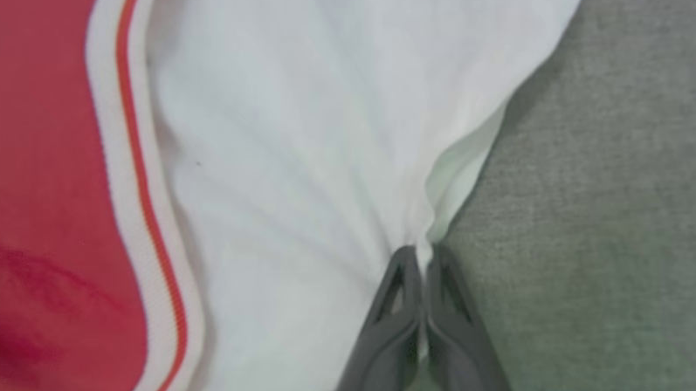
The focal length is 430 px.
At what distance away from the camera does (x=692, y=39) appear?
0.353 ft

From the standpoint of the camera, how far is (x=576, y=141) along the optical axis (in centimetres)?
10.8

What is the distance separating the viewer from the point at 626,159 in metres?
0.103

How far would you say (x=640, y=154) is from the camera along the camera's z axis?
0.102m

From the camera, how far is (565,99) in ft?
0.369

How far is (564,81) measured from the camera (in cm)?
11.3
